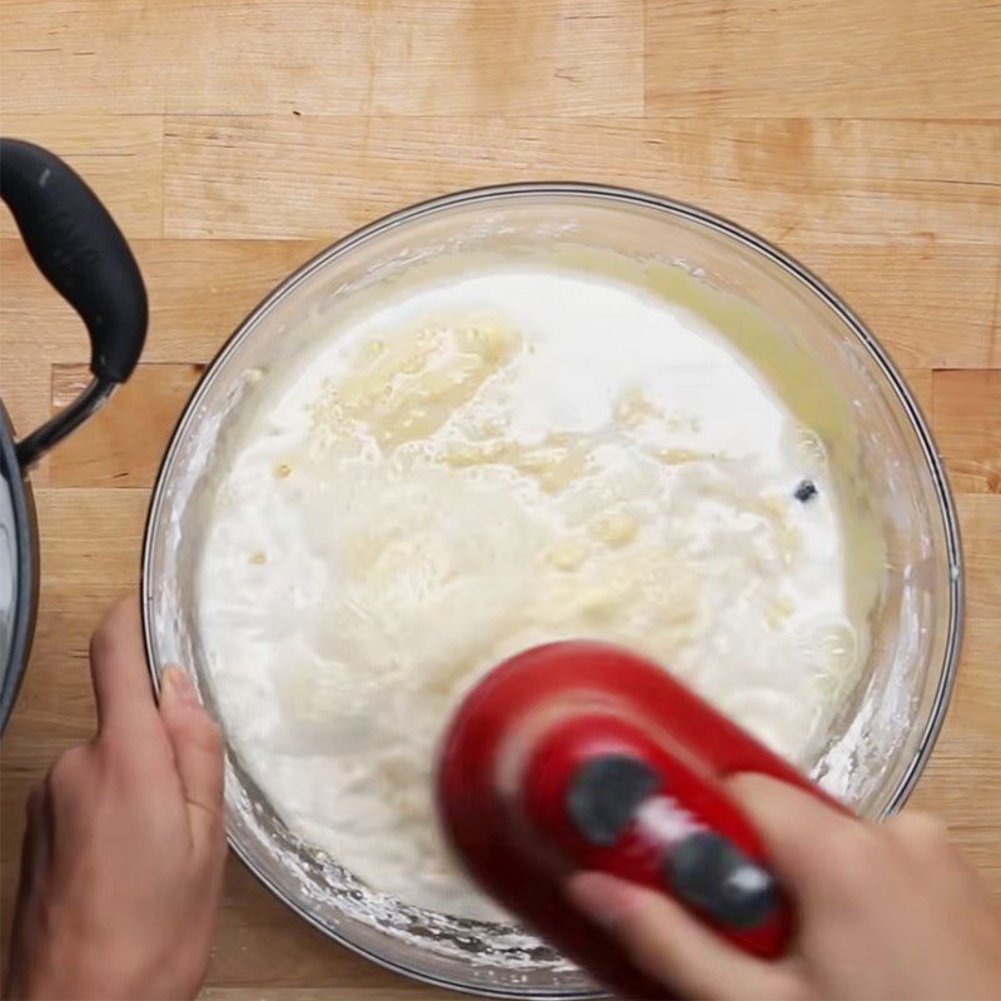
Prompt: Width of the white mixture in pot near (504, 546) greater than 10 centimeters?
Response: yes

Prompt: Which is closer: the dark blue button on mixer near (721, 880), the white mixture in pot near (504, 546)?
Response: the dark blue button on mixer

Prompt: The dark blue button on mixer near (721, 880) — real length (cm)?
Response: 3.4 centimeters

